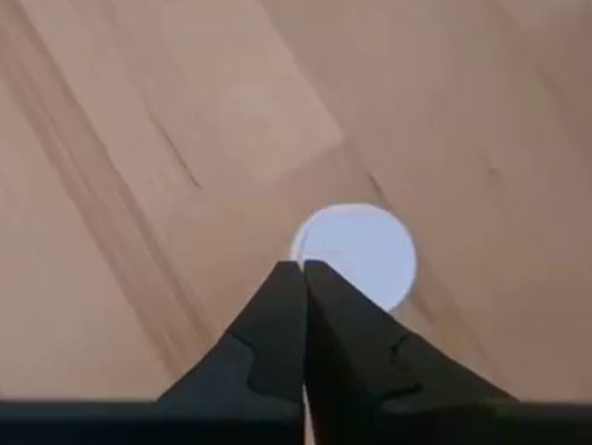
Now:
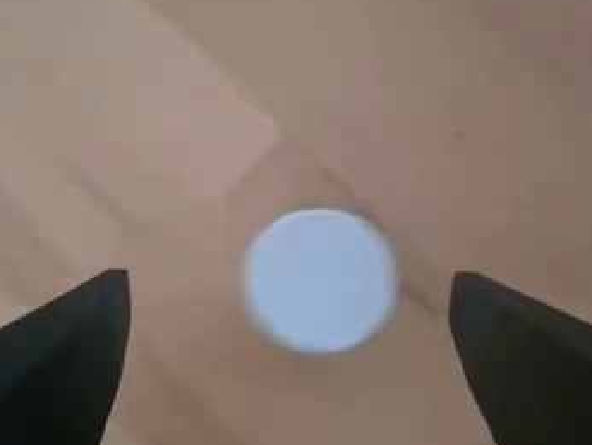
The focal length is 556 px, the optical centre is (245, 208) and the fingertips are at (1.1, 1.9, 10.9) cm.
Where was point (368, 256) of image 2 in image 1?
[404, 254]
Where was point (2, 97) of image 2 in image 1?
[113, 47]
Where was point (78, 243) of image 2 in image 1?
[150, 190]
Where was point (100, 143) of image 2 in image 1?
[188, 109]
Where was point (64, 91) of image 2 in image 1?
[166, 56]
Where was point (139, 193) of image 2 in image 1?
[212, 160]
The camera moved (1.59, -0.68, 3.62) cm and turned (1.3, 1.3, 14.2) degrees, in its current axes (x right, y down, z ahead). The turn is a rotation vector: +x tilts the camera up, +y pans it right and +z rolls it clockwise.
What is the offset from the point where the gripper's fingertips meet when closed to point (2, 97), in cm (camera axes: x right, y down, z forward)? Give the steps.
Same point in image 1: (113, 47)
Lens distortion: small
Without the rotation = (113, 47) rotated by (-1.3, -1.3, -14.2) degrees = (66, 98)
Shift in x = 66 − 2 = 64 px
Pixels from centre = 66 − 245 = -179 px
Depth = (focal length × move right − pixels from centre × move ahead) / shift = (556 × 1.59 − (-179) × 3.62) / 64 = (884.04 − (-647.98)) / 64 = 1532.02 / 64 = 23.9 cm
Right of the camera = (x − centre x) × depth / focal length = (2 − 245) × 23.9 / 556 = -10.4 cm
Down from the camera = (y − centre y) × depth / focal length = (97 − 208) × 23.9 / 556 = -4.8 cm
Offset = (right, down, depth) − fingertips = (-10.4, -4.8, 23.9) − (1.1, 1.9, 10.9) = (-11.5, -6.7, 13.0) cm
Between the fingers? no
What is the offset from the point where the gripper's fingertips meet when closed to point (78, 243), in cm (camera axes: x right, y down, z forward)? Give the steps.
Same point in image 1: (150, 190)
Lens distortion: small
Without the rotation = (150, 190) rotated by (-1.3, -1.3, -14.2) degrees = (137, 228)
Shift in x = 137 − 78 = 59 px
Pixels from centre = 137 − 245 = -108 px
Depth = (focal length × move right − pixels from centre × move ahead) / shift = (556 × 1.59 − (-108) × 3.62) / 59 = (884.04 − (-390.96)) / 59 = 1275 / 59 = 21.6 cm
Right of the camera = (x − centre x) × depth / focal length = (78 − 245) × 21.6 / 556 = -6.5 cm
Down from the camera = (y − centre y) × depth / focal length = (243 − 208) × 21.6 / 556 = 1.4 cm
Offset = (right, down, depth) − fingertips = (-6.5, 1.4, 21.6) − (1.1, 1.9, 10.9) = (-7.6, -0.5, 10.7) cm
Between the fingers? no
